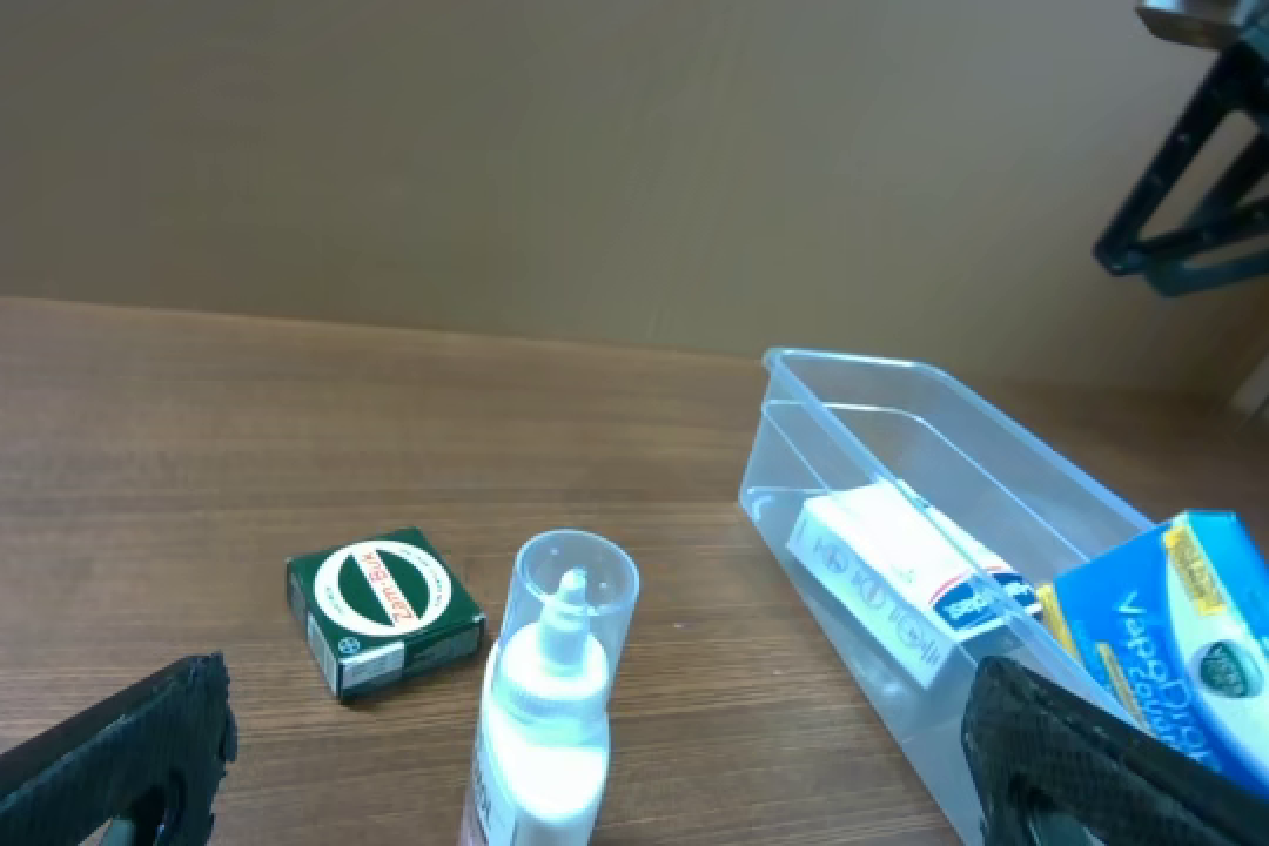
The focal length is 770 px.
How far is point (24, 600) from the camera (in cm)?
30.7
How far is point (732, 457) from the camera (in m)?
0.537
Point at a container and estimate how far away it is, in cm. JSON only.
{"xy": [917, 445], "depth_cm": 49.4}
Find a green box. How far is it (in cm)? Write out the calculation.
Location: (384, 609)
Edges: (306, 632), (455, 580)
Size in pixels = sqrt((455 - 306)^2 + (632 - 580)^2) = 158 px
True size ≈ 6.4 cm
Distance = focal length * true size / size in pixels = 770 * 6.4 / 158 = 31.2 cm
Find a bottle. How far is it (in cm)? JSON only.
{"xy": [541, 755], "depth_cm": 17.9}
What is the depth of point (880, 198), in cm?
64.9
